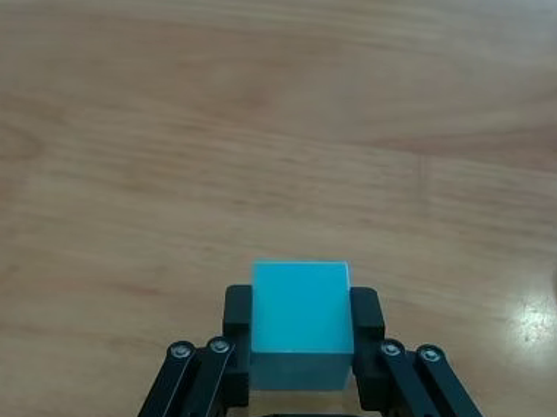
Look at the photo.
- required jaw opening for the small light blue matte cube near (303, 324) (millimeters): 28
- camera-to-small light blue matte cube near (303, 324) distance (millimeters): 167
